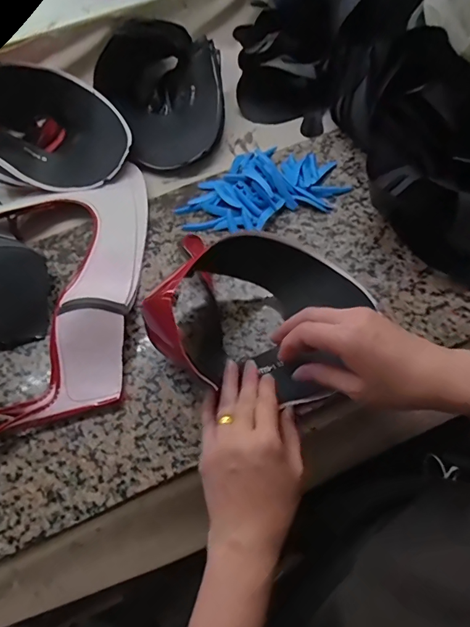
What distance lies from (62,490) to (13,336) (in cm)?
18.0

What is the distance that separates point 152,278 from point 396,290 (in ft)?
0.90

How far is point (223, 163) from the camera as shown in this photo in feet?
1.96

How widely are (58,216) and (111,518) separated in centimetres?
38.4

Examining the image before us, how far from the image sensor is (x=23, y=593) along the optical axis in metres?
0.41

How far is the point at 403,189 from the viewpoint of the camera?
462 millimetres

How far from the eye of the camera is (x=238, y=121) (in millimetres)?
622

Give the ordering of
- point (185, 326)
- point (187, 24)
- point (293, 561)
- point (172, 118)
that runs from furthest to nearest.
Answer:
point (187, 24) → point (172, 118) → point (185, 326) → point (293, 561)

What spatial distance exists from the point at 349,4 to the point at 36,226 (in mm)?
501

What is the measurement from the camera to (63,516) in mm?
365

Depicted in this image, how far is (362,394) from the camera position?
32.2 cm

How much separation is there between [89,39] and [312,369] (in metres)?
0.60

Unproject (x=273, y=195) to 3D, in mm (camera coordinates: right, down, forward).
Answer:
(48, -147, 518)

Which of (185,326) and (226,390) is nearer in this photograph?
(226,390)

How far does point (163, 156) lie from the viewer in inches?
23.07

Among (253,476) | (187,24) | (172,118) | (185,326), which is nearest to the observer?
(253,476)

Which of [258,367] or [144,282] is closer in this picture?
[258,367]

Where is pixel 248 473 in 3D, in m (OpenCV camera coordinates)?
(0.011, 0.124, 0.323)

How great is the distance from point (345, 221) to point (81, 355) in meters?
0.34

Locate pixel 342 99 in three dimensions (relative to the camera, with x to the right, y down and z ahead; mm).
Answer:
(144, -287, 556)

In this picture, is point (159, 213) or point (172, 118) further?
point (172, 118)

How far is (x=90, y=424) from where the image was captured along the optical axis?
0.41 meters

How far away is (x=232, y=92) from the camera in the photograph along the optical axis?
629mm
